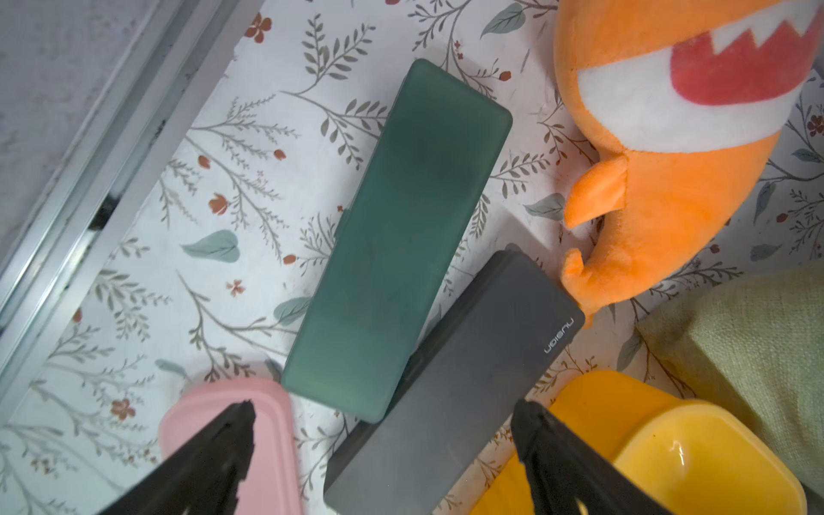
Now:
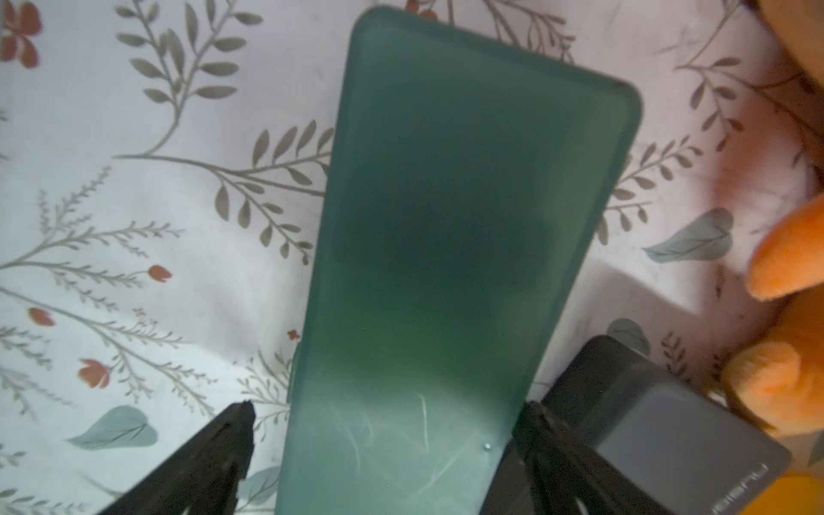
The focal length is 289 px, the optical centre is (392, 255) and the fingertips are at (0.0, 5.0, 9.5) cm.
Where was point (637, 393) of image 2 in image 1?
[512, 264]
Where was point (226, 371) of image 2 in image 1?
[295, 222]
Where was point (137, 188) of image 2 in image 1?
[285, 108]
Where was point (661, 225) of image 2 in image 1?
[532, 195]
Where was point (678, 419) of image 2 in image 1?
[529, 279]
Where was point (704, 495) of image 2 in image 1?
[544, 334]
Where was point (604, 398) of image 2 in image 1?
[498, 270]
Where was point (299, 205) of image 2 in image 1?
[361, 138]
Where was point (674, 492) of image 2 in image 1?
[528, 330]
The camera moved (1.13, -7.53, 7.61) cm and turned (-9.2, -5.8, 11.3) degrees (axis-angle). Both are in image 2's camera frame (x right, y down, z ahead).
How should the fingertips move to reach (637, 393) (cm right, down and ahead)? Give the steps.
In image 1: (512, 264)
Lens distortion: small
Without the rotation = (512, 264) rotated by (9.2, 5.8, -11.3) degrees = (545, 189)
Parallax in y = 189 - 393 = -204 px
Pixels from centre = 189 - 255 = -66 px
Depth = (focal length · move down - pixels from centre · move ahead) / parallax = (289 · (-7.53) - (-66) · 7.61) / (-204) = (-2176.17 - (-502.26)) / (-204) = -1673.91 / (-204) = 8.2 cm
Right of the camera ≈ 7.1 cm
Down from the camera ≈ 3.7 cm
Offset = (right, down, depth) - fingertips = (7.1, 3.7, 8.2) - (0.0, 5.0, 9.5) = (7.1, -1.3, -1.3) cm
Between the fingers? no
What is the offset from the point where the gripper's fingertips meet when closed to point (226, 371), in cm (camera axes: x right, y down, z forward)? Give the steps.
In image 1: (295, 222)
Lens distortion: small
Without the rotation = (295, 222) rotated by (9.2, 5.8, -11.3) degrees = (315, 193)
Parallax in y = 193 - 371 = -178 px
Pixels from centre = 193 - 255 = -62 px
Depth = (focal length · move down - pixels from centre · move ahead) / parallax = (289 · (-7.53) - (-62) · 7.61) / (-178) = (-2176.17 - (-471.82)) / (-178) = -1704.35 / (-178) = 9.6 cm
Right of the camera ≈ -5.5 cm
Down from the camera ≈ 3.6 cm
Offset = (right, down, depth) - fingertips = (-5.5, 3.6, 9.6) - (0.0, 5.0, 9.5) = (-5.5, -1.4, 0.1) cm
Between the fingers? no
